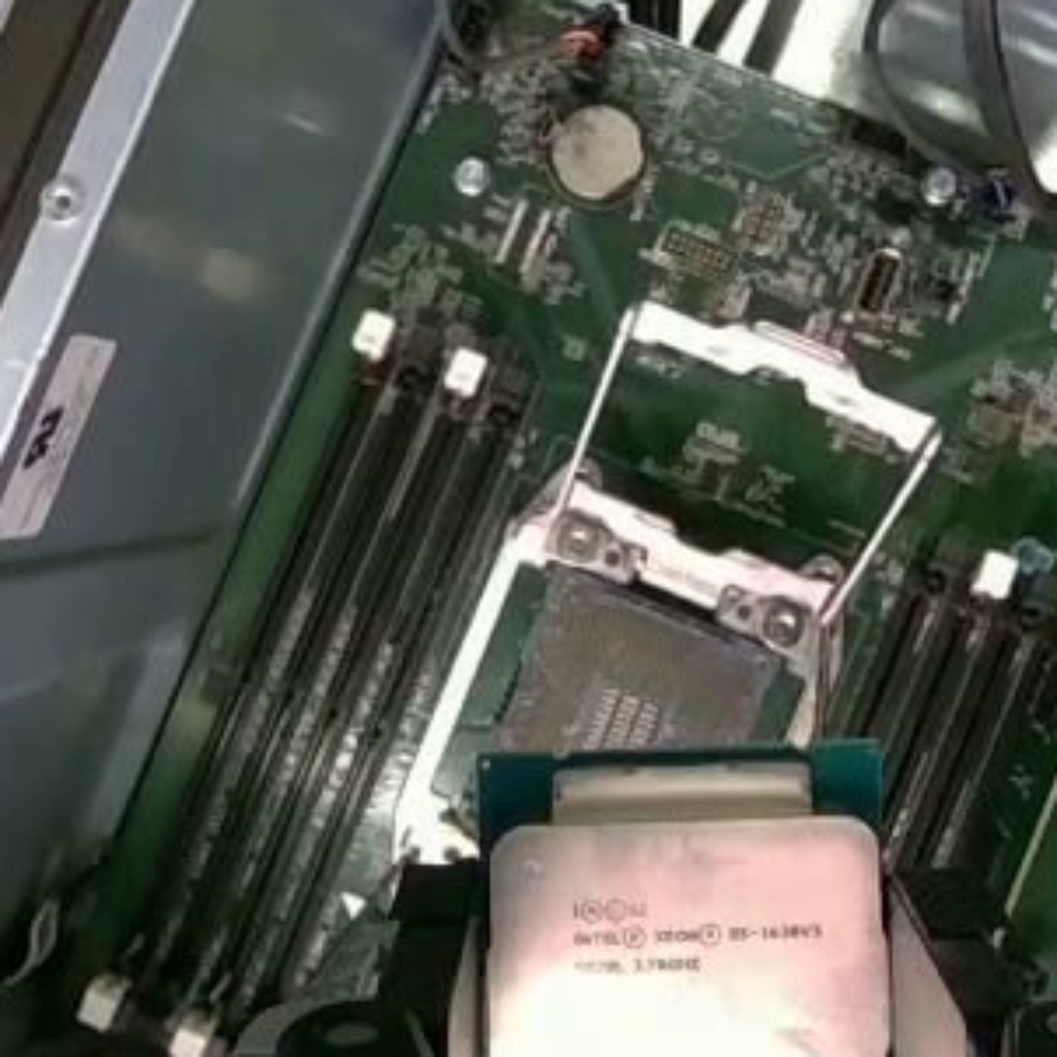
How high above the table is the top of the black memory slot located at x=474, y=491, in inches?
0.8 inches
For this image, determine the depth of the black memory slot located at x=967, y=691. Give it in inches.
11.4 inches
